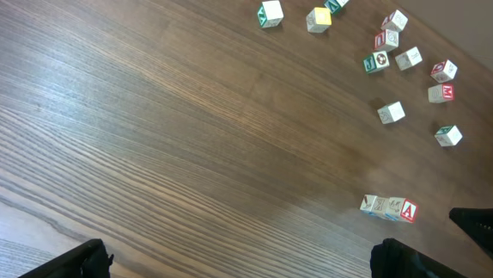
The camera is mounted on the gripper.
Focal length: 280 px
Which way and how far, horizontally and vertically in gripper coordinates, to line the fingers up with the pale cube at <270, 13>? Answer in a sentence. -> Move 1.6 inches right and 3.2 inches up.
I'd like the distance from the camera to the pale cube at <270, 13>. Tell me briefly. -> About 17.8 inches from the camera.
